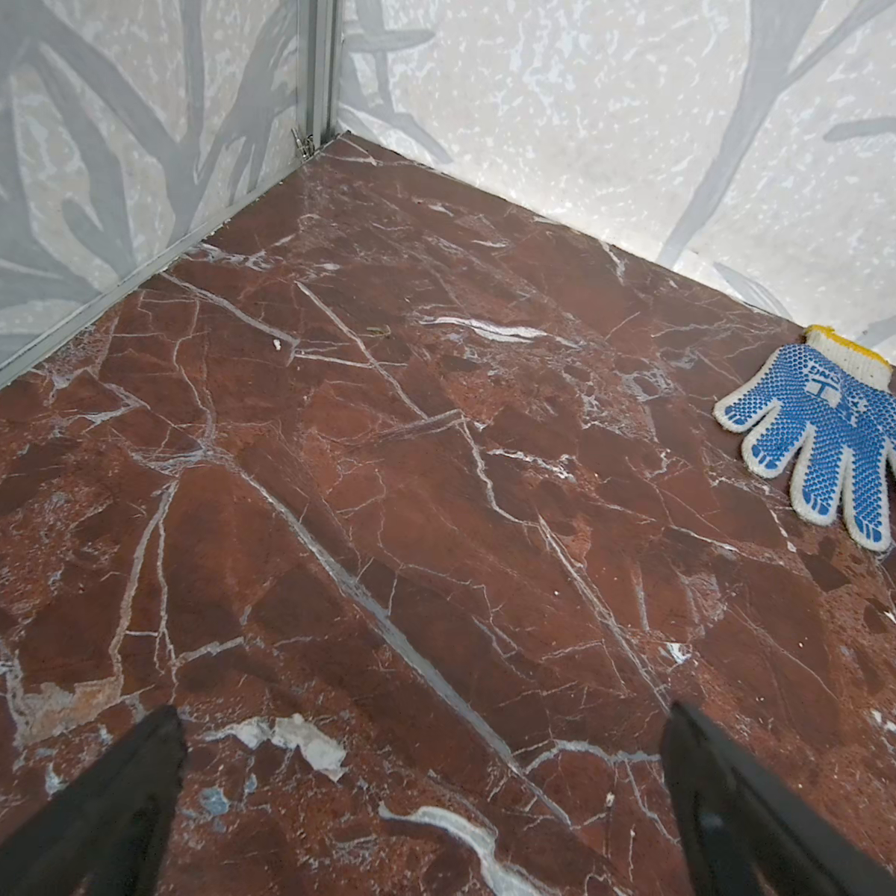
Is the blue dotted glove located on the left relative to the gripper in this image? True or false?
false
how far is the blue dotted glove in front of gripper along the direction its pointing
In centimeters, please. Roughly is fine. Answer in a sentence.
The blue dotted glove is 27 centimetres ahead.
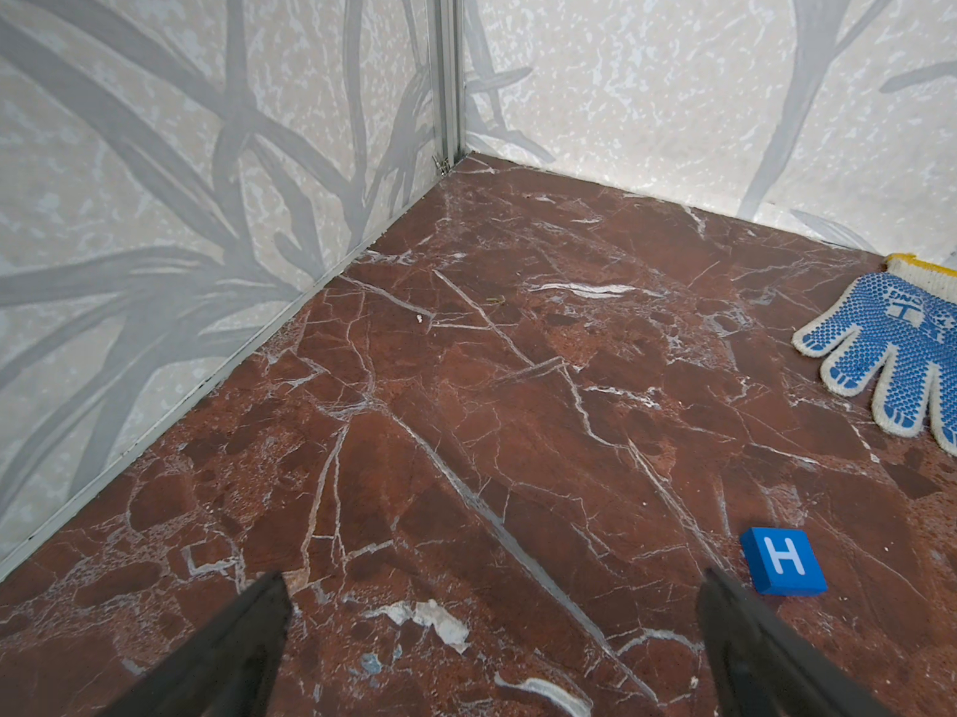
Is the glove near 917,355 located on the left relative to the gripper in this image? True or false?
false
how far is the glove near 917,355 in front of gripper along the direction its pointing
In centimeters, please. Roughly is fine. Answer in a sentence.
The glove near 917,355 is 23 centimetres ahead.
